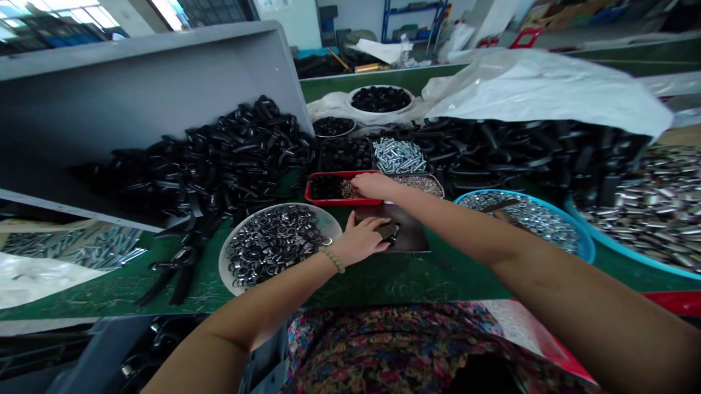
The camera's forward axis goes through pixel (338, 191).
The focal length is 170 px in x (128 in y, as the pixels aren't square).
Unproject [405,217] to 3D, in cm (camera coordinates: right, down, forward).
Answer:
(16.5, 8.5, 41.3)

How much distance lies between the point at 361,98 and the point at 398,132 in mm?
308

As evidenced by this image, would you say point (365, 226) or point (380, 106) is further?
point (380, 106)

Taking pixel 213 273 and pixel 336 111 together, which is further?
pixel 336 111

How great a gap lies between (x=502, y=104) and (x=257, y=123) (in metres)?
0.63

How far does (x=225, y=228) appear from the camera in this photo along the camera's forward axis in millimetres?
444

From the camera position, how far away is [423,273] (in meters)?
0.34

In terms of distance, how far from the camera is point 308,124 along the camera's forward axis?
59.0cm

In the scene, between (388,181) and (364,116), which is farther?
(364,116)

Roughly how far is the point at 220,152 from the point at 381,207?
1.710 ft

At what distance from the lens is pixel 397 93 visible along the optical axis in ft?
2.32

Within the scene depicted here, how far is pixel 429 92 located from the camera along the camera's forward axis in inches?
26.71

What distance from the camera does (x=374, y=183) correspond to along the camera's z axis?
0.37 metres

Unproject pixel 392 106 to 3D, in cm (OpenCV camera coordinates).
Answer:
(20.8, -43.5, 64.6)

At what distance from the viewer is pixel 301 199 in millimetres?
486

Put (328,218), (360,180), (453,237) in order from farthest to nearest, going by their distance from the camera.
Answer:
(328,218) → (360,180) → (453,237)

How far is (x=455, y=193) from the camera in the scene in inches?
17.65

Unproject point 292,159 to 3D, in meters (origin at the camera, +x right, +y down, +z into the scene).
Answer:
(-0.155, -0.144, 0.566)

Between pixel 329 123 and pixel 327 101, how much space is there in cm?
12.2

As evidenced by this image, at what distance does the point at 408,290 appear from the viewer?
317 mm

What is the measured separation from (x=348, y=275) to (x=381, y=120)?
2.098 ft

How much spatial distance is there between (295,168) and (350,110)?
386 mm

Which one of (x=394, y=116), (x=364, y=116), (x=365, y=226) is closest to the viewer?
(x=365, y=226)
